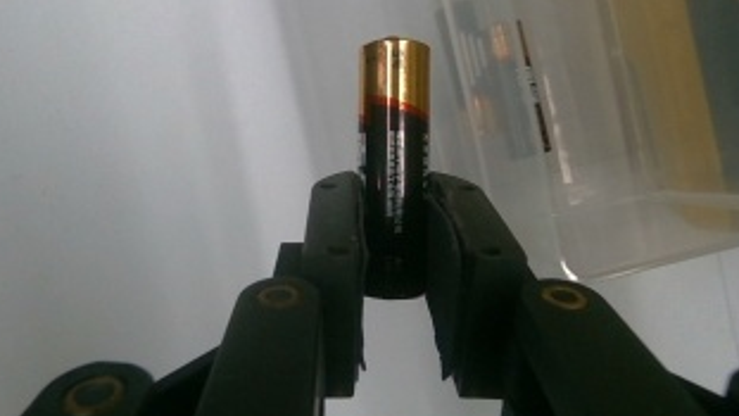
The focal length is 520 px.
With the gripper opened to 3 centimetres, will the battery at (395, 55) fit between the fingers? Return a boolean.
True
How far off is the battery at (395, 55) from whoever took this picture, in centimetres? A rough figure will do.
9 centimetres.
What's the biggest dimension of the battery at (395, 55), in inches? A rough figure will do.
I'd say 2 inches.
